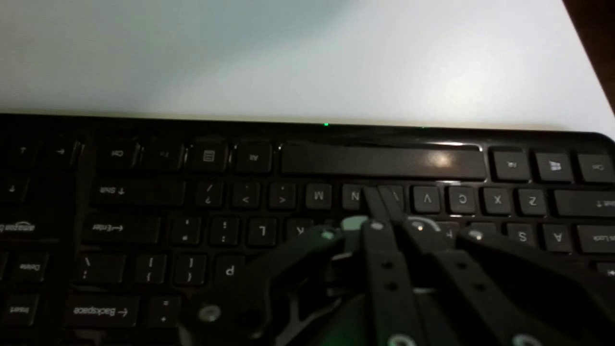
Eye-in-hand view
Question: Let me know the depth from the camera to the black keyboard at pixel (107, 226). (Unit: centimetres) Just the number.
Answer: 17.6

